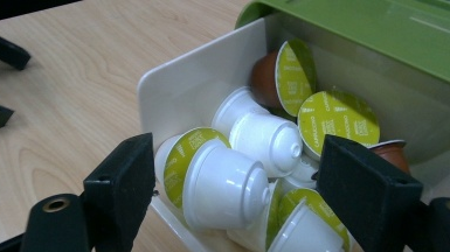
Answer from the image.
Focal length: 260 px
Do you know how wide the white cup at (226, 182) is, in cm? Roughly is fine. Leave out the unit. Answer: 4
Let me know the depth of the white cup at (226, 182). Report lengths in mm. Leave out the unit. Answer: 125
